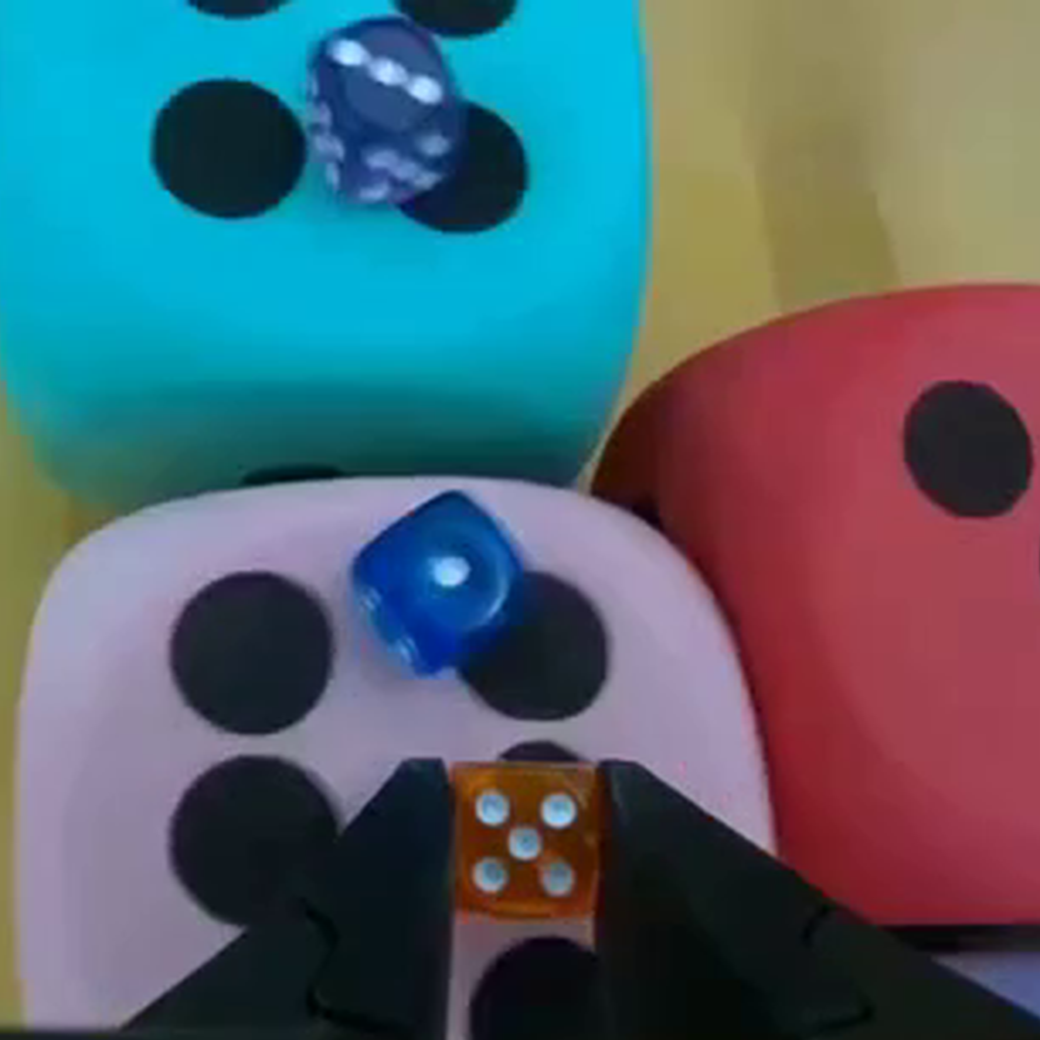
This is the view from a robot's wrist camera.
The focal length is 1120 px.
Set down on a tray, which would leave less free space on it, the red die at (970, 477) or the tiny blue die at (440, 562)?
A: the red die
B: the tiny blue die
A

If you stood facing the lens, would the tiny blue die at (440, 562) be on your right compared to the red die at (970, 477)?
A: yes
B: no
A

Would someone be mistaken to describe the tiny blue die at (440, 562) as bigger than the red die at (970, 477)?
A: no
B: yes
B

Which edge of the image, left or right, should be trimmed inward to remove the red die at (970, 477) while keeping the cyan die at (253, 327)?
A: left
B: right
B

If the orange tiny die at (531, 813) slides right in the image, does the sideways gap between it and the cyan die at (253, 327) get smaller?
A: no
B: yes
A

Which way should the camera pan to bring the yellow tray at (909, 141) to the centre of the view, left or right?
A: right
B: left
A

